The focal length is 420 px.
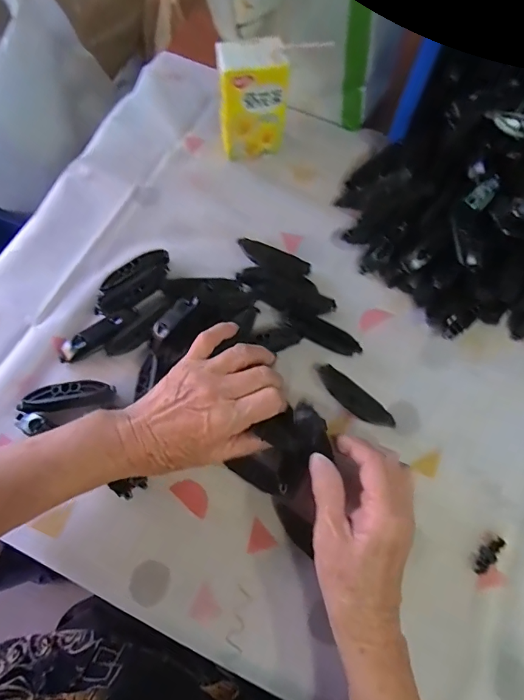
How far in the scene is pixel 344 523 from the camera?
11.64 inches

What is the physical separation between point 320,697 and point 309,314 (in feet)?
1.028

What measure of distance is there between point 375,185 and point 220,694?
1.673 ft

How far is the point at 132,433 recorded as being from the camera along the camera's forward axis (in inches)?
12.20

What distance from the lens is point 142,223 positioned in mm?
450

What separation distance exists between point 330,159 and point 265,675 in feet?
1.686

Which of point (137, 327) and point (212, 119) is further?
point (212, 119)

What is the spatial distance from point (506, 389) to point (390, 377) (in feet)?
0.370

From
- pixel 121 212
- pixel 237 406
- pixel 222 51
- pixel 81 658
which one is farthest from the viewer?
pixel 121 212

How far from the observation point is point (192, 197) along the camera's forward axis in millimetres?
466

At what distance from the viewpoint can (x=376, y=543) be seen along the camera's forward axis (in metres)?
0.276

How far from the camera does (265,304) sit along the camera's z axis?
0.418m

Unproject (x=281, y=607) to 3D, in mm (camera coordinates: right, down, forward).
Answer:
(16, 203, 331)

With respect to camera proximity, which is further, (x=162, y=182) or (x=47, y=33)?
(x=47, y=33)

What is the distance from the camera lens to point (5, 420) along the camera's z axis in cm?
37.1

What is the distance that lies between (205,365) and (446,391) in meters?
0.236

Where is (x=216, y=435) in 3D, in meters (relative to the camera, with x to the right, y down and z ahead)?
(-0.034, 0.064, 0.312)

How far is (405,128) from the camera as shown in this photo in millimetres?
458

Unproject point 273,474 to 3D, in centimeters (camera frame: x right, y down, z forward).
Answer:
(1.0, 10.3, 34.8)

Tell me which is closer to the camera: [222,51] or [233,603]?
[233,603]

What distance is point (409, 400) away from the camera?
1.313ft

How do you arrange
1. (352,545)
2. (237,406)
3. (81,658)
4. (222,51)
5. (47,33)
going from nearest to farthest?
(352,545) → (237,406) → (81,658) → (222,51) → (47,33)

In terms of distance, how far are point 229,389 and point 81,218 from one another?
0.267 metres
